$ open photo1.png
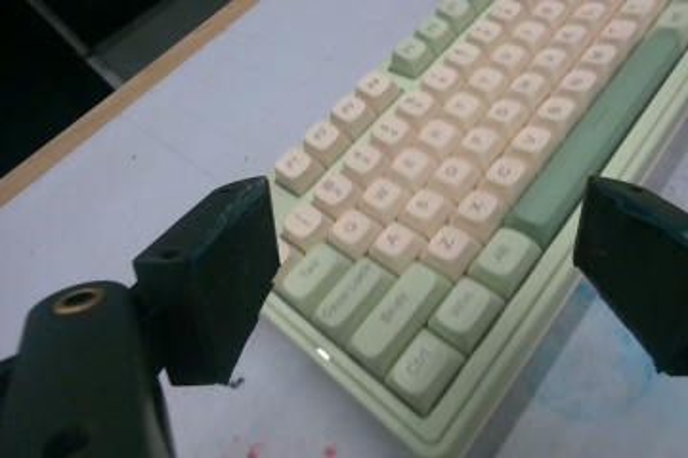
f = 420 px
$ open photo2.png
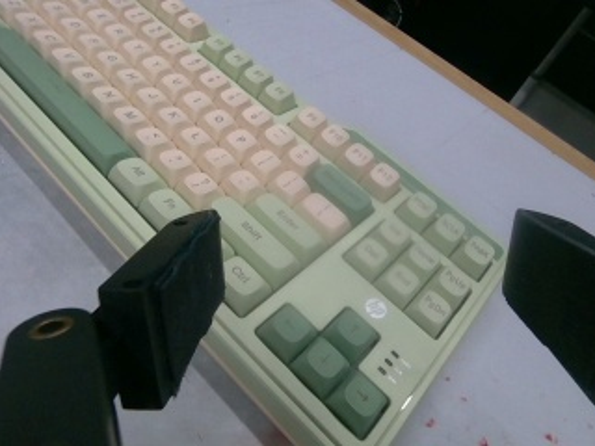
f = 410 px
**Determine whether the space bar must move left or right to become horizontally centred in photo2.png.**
Right

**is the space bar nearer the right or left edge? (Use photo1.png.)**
Right

